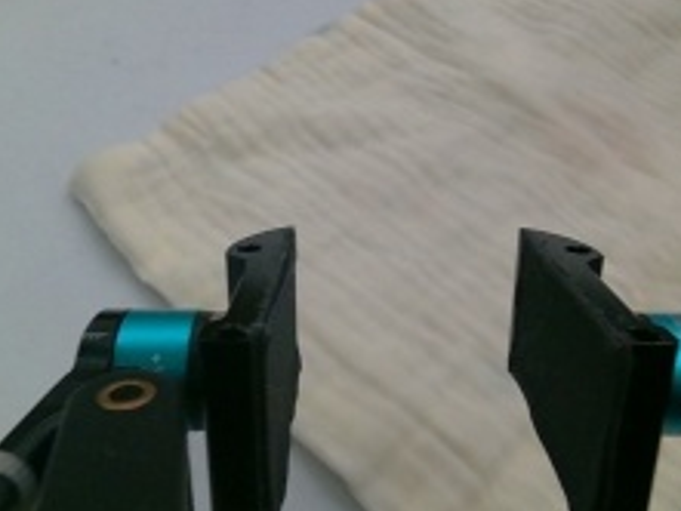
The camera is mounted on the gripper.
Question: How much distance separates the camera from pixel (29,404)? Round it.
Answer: Estimated at 17 centimetres.

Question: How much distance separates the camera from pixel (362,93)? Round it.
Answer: Estimated at 26 centimetres.

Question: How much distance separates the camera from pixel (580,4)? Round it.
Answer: Estimated at 32 centimetres.

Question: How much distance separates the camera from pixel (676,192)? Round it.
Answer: Estimated at 24 centimetres.

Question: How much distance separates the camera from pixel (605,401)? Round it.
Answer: Estimated at 7 centimetres.

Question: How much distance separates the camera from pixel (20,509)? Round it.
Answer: Estimated at 6 centimetres.

